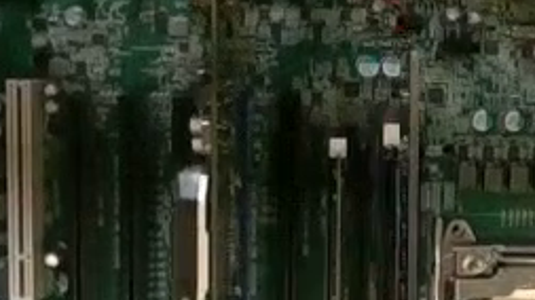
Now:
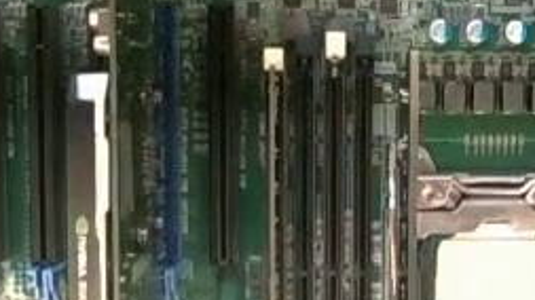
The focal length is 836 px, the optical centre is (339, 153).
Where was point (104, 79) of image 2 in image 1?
[205, 179]
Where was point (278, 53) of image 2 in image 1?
[342, 142]
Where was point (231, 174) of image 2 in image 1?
[297, 244]
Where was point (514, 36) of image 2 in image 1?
out of view
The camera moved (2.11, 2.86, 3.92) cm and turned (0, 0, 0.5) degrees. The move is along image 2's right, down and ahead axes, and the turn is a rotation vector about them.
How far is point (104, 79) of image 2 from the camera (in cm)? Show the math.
Match in image 1: (205, 179)
Lens distortion: small
Corrected for the turn = (205, 179) rotated by (0, 0, -0.5) degrees = (205, 180)
Shift in x = 205 − 104 = 101 px
Pixels from centre = 205 − 339 = -134 px
Depth = (focal length × move right − pixels from centre × move ahead) ÷ shift = (836 × 2.11 − (-134) × 3.92) ÷ 101 = (1763.96 − (-525.28)) ÷ 101 = 2289.24 ÷ 101 = 22.7 cm
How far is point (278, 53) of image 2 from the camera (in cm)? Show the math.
Match in image 1: (342, 142)
Lens distortion: small
Corrected for the turn = (342, 142) rotated by (0, 0, -0.5) degrees = (342, 142)
Shift in y = 142 − 53 = 89 px
Pixels from centre = 142 − 153 = -11 px
Depth = (focal length × move down − pixels from centre × move ahead) ÷ shift = (836 × 2.86 − (-11) × 3.92) ÷ 89 = (2390.96 − (-43.12)) ÷ 89 = 2434.08 ÷ 89 = 27.3 cm
